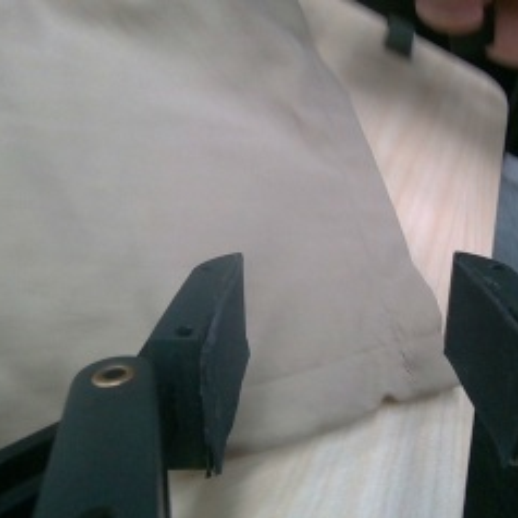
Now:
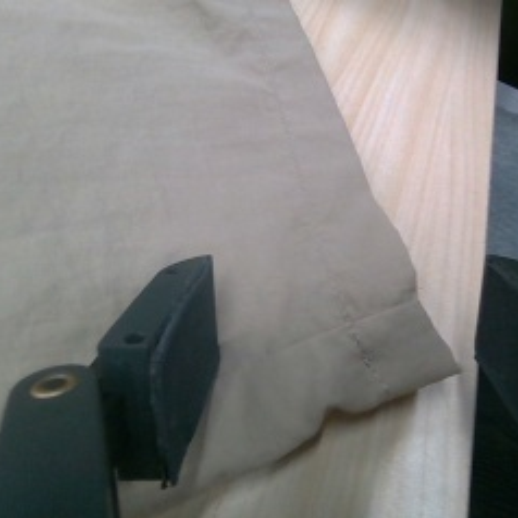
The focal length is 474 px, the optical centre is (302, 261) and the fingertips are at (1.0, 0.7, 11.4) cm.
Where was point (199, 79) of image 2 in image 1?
[294, 167]
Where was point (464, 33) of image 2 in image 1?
[476, 148]
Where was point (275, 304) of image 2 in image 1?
[350, 327]
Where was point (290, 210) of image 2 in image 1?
[358, 265]
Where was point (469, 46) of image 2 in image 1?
[479, 157]
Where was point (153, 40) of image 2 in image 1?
[263, 137]
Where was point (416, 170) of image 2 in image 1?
[440, 244]
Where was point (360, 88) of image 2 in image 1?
[400, 181]
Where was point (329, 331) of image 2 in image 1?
[386, 347]
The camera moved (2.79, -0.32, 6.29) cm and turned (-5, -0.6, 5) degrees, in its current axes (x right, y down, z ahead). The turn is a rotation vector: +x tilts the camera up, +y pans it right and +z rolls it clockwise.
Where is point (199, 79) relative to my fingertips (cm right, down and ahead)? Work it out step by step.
In image 1: (294, 167)
Lens distortion: small
With the camera's turn undone = (294, 167) rotated by (5, 0.6, -5) degrees = (289, 124)
Parallax in x = 289 - 199 = 90 px
Pixels from centre = 289 - 302 = -13 px
Depth = (focal length * move right - pixels from centre * move ahead) / parallax = (474 * 2.79 - (-13) * 6.29) / 90 = (1322.46 - (-81.77)) / 90 = 1404.23 / 90 = 15.6 cm
Right of the camera = (x - centre x) * depth / focal length = (199 - 302) * 15.6 / 474 = -3.4 cm
Down from the camera = (y - centre y) * depth / focal length = (79 - 261) * 15.6 / 474 = -6.0 cm
Offset = (right, down, depth) - fingertips = (-3.4, -6.0, 15.6) - (1.0, 0.7, 11.4) = (-4.4, -6.7, 4.2) cm
Between the fingers? no
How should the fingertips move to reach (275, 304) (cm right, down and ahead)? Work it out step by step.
In image 1: (350, 327)
Lens distortion: small
With the camera's turn undone = (350, 327) rotated by (5, 0.6, -5) degrees = (358, 281)
Parallax in x = 358 - 275 = 83 px
Pixels from centre = 358 - 302 = 56 px
Depth = (focal length * move right - pixels from centre * move ahead) / parallax = (474 * 2.79 - 56 * 6.29) / 83 = (1322.46 - 352.24) / 83 = 970.22 / 83 = 11.7 cm
Right of the camera = (x - centre x) * depth / focal length = (275 - 302) * 11.7 / 474 = -0.7 cm
Down from the camera = (y - centre y) * depth / focal length = (304 - 261) * 11.7 / 474 = 1.1 cm
Offset = (right, down, depth) - fingertips = (-0.7, 1.1, 11.7) - (1.0, 0.7, 11.4) = (-1.7, 0.4, 0.3) cm
Between the fingers? yes
